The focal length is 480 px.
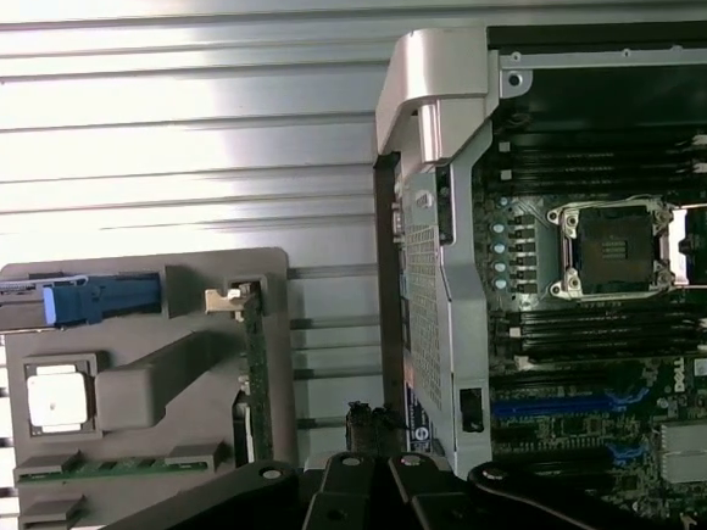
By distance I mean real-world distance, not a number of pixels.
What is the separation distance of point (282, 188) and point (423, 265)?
15.4cm

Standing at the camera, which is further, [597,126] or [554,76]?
[597,126]

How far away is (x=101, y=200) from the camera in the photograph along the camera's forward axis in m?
0.372

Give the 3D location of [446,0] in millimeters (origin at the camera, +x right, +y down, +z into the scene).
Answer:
(72, -205, 376)

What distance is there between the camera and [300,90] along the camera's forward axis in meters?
0.375

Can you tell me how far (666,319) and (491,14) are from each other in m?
0.272

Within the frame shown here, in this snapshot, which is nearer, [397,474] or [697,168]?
[397,474]

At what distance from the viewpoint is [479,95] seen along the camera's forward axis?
0.211m

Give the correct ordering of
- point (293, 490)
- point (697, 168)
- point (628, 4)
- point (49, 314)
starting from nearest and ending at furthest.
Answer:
point (293, 490) < point (49, 314) < point (697, 168) < point (628, 4)

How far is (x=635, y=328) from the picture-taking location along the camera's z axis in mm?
364

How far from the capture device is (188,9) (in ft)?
1.220

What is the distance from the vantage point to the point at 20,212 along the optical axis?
0.370m

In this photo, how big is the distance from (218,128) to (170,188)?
60 millimetres

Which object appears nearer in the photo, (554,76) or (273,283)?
(554,76)

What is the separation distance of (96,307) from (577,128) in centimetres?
34.2

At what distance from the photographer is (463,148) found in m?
0.223

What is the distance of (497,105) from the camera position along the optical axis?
215mm

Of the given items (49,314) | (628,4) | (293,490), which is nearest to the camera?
(293,490)

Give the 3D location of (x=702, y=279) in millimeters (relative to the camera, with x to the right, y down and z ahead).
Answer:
(269, 11, 367)

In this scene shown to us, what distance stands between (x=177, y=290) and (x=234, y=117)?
0.140 metres

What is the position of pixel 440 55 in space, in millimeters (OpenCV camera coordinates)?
(38, -91, 209)

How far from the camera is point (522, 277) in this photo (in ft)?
1.183

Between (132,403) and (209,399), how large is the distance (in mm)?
146
